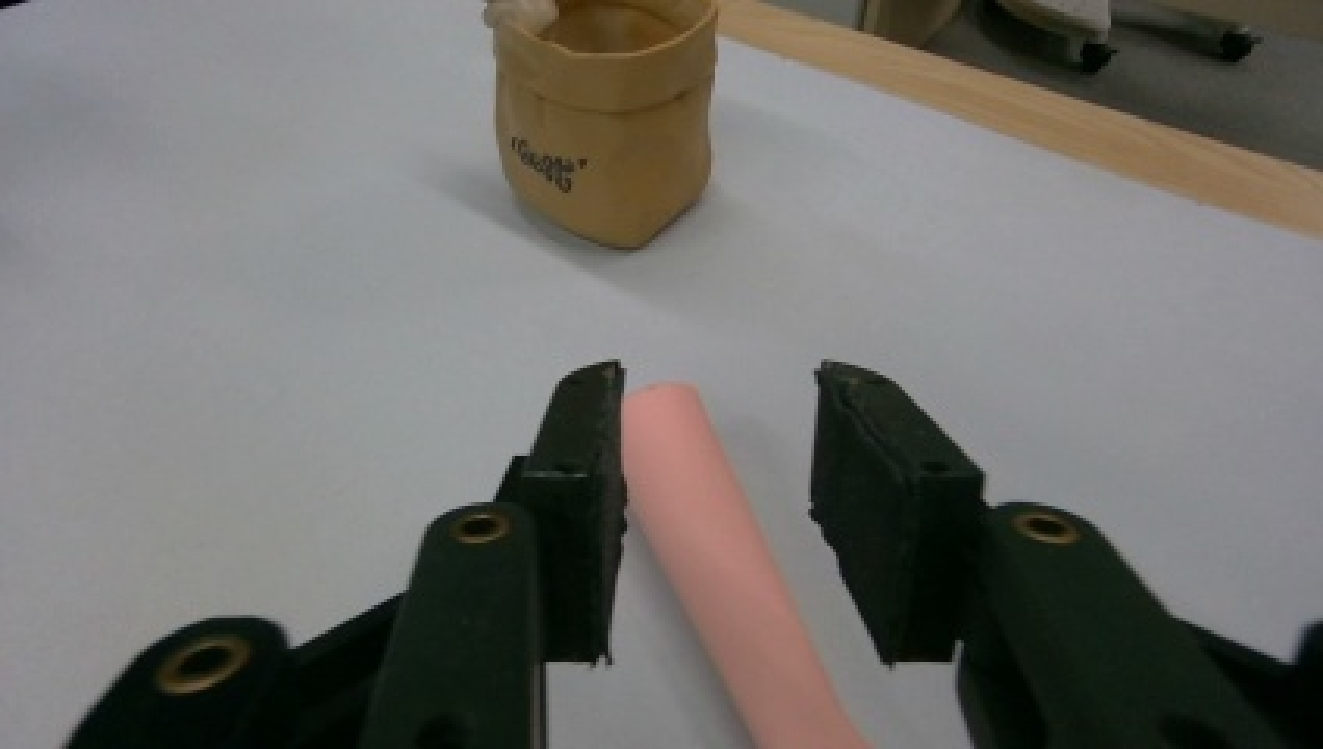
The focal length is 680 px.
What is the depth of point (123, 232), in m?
0.271
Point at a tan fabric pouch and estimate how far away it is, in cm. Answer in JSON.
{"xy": [603, 82], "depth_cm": 20.6}
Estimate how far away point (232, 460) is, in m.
0.202
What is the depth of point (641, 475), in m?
0.166
